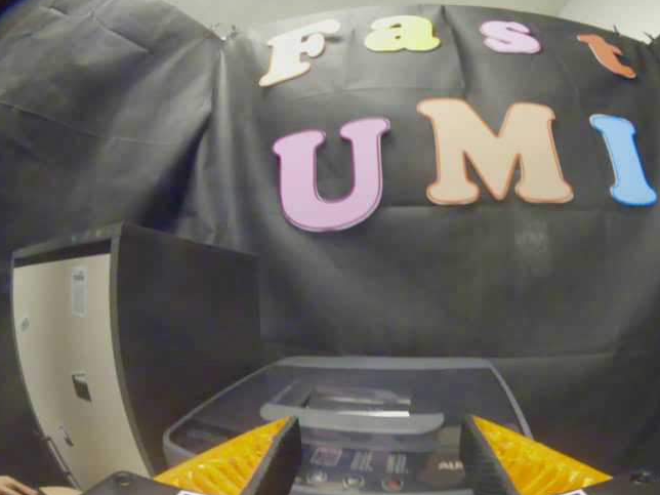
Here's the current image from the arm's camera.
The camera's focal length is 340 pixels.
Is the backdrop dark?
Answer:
Yes, it is.
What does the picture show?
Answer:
A gripper with two orange ribbed fingers faces a dark-lidded appliance and a cabinet, in front of a black sheet with colorful letters.
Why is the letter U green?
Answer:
The letter U is actually purple, not green.
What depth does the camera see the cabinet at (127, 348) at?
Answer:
Around 10.9 inches.
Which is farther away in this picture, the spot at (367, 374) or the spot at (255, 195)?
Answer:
The spot at (255, 195).
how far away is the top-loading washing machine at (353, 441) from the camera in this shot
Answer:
Around 10.3 inches.
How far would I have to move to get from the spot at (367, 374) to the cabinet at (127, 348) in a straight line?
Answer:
Around 12.2 inches.
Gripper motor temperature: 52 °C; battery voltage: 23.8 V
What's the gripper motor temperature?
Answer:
The gripper motor temperature is 52 °C.
